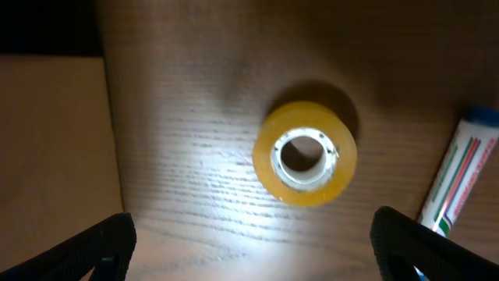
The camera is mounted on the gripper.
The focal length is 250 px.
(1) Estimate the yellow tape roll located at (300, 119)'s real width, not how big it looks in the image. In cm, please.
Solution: ~5.5 centimeters
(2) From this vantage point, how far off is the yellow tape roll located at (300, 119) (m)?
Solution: ~0.127 meters
